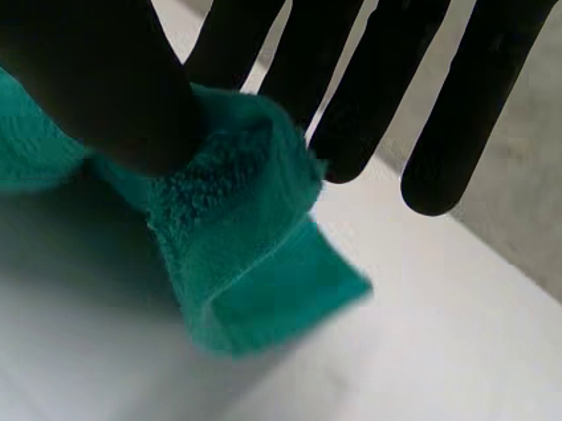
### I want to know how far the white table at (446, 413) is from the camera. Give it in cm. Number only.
38.7

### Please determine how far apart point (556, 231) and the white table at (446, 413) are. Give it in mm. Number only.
343

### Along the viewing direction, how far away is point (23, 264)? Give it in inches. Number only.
11.1

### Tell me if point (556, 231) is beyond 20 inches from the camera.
Yes

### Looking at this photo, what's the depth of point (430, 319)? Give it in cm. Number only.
46.3

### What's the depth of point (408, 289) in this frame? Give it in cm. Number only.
48.0

